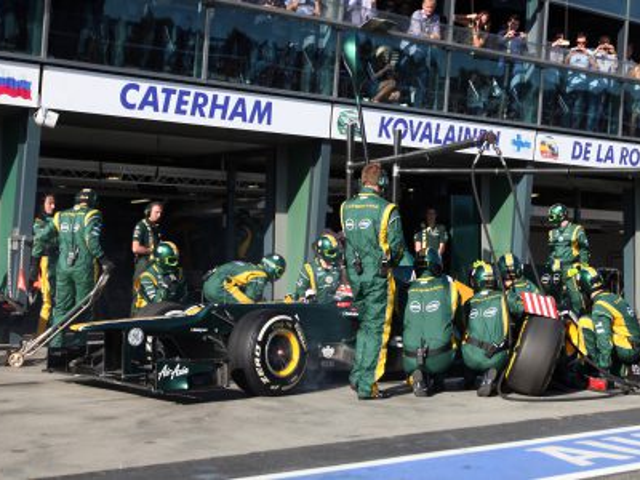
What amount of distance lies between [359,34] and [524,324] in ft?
27.2

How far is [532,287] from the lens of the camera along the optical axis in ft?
32.8

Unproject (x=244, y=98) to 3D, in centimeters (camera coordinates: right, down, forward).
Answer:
(-112, -210, 1527)

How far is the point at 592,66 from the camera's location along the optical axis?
1938 cm

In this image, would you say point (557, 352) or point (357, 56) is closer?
point (557, 352)

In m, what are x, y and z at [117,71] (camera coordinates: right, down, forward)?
(-2.75, -2.30, 14.14)

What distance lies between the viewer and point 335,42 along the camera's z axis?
640 inches

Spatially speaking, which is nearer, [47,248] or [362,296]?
[362,296]

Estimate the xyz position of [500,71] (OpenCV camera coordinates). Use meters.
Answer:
(3.23, -3.03, 18.19)

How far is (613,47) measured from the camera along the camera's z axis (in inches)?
850

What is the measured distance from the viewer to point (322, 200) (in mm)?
16577

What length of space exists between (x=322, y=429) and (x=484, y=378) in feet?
7.50

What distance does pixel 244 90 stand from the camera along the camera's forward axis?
50.1ft

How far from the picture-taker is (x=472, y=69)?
17.8 meters

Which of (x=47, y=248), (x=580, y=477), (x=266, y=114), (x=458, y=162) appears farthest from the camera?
(x=458, y=162)

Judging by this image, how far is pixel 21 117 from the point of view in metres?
14.0

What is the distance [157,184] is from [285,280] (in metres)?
3.48

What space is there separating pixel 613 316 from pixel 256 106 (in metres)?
7.06

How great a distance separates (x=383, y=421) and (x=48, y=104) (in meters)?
7.59

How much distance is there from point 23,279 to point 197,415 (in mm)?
6008

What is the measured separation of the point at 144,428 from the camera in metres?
7.56

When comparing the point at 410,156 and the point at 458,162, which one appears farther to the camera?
the point at 458,162

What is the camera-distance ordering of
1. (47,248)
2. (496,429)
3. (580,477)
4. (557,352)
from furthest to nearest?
1. (47,248)
2. (557,352)
3. (496,429)
4. (580,477)
